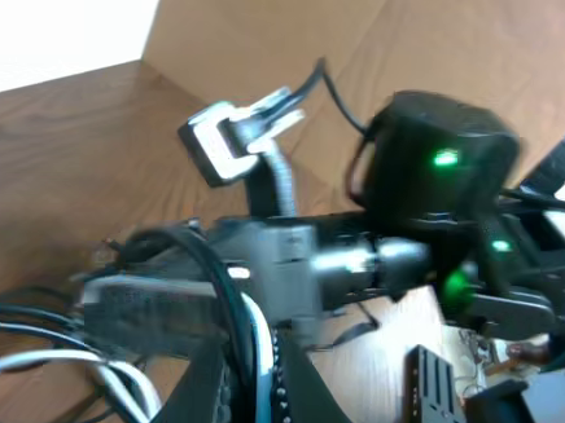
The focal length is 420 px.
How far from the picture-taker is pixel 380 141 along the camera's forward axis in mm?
230

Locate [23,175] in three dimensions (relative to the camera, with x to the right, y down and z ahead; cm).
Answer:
(-33.1, -4.6, 51.4)

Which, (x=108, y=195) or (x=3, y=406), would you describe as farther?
(x=108, y=195)

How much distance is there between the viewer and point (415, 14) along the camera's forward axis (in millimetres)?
757

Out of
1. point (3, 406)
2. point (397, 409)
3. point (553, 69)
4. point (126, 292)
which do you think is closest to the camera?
point (126, 292)

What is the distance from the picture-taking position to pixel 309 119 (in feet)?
2.963

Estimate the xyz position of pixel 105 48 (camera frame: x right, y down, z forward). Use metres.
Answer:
(-0.350, -0.322, 0.800)

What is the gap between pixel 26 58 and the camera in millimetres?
620

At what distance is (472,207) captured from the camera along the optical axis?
22.5cm

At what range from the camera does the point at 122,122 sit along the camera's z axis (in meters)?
0.721

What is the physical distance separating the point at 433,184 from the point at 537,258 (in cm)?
9.6

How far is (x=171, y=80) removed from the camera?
946 millimetres

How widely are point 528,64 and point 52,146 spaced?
791mm

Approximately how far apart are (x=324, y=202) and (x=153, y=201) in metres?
0.386

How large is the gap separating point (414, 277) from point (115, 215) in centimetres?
42.3

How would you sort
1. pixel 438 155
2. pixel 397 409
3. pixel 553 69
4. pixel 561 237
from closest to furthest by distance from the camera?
pixel 438 155 < pixel 561 237 < pixel 397 409 < pixel 553 69

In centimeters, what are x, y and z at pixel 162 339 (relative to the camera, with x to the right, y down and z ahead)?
(-4.7, 5.0, 16.1)

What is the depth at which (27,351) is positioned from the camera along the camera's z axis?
365 millimetres

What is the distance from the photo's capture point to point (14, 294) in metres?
0.396

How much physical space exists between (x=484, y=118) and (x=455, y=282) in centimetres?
9.4

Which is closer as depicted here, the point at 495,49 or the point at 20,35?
the point at 20,35

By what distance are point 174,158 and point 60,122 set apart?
7.39 inches

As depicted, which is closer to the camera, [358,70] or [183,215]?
[183,215]
